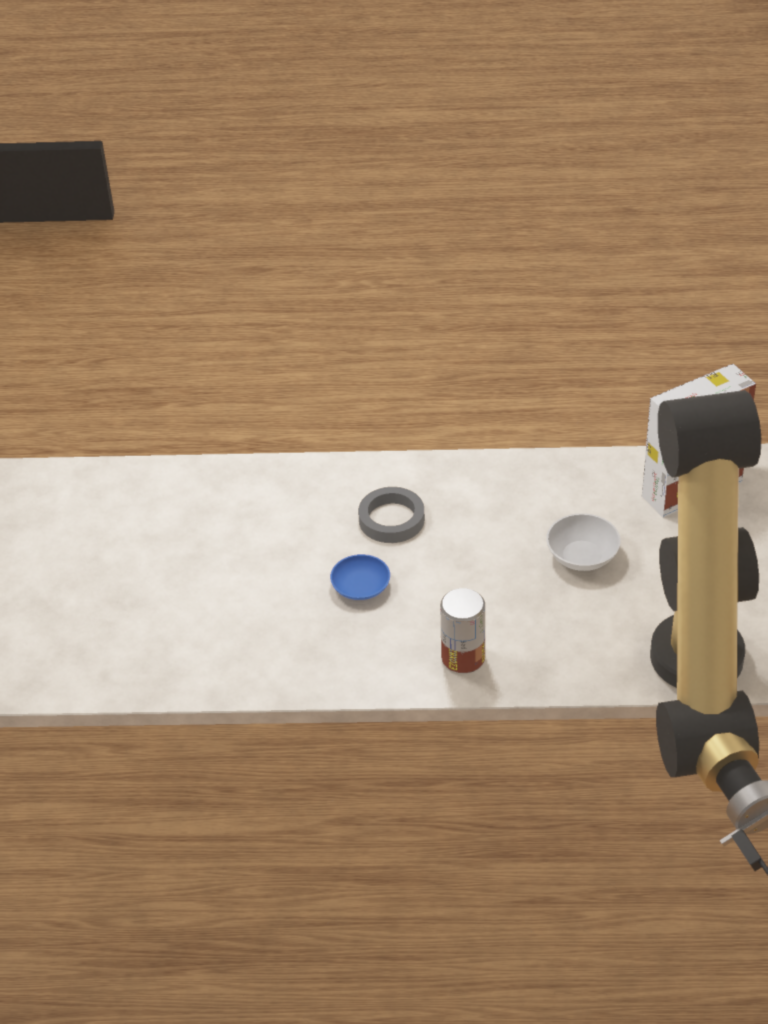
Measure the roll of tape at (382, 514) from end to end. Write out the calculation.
True span ≈ 10.6 cm
Edges: (358, 514), (424, 514)
Span in pixels = 424 - 358 = 66 px
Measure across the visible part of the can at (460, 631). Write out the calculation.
True span ≈ 6.4 cm
Edges: (441, 631), (485, 631)
Span in pixels = 485 - 441 = 44 px
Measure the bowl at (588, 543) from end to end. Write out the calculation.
True span ≈ 11.0 cm
Edges: (551, 525), (613, 556)
Span in pixels = √((613 - 551)² + (556 - 525)²) = 69 px
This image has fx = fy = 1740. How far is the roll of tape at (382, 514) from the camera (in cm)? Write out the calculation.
Depth = focal length × true span / span in pixels = 1740 × 10.6 / 66 = 279.5 cm
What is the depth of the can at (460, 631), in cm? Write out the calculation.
Depth = focal length × true span / span in pixels = 1740 × 6.4 / 44 = 253.1 cm
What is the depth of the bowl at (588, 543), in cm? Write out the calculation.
Depth = focal length × true span / span in pixels = 1740 × 11.0 / 69 = 277.4 cm
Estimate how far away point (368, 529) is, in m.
2.781
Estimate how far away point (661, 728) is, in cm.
238.9
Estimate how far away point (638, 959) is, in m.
2.929
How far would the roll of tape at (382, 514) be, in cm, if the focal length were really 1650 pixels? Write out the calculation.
Depth = focal length × true span / span in pixels = 1650 × 10.6 / 66 = 265.0 cm
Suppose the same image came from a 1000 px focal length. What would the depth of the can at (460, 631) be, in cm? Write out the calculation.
Depth = focal length × true span / span in pixels = 1000 × 6.4 / 44 = 145.5 cm
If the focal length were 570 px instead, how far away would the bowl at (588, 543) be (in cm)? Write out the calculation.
Depth = focal length × true span / span in pixels = 570 × 11.0 / 69 = 90.9 cm
